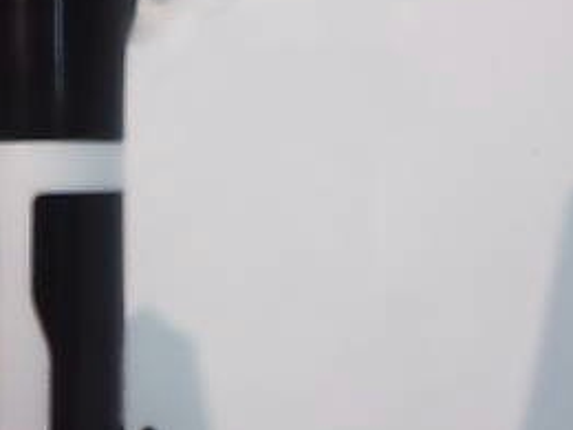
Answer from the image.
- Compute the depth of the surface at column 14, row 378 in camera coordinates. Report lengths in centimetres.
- ~9.9 cm
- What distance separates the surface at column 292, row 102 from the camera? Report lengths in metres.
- ~0.302 m
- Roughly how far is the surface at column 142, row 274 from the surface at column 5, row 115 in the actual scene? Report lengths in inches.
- ~8.1 in
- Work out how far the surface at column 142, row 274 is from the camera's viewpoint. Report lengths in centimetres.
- ~30.1 cm
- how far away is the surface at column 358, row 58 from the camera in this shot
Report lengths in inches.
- ~11.7 in
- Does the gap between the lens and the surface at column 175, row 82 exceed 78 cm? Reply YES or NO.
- NO
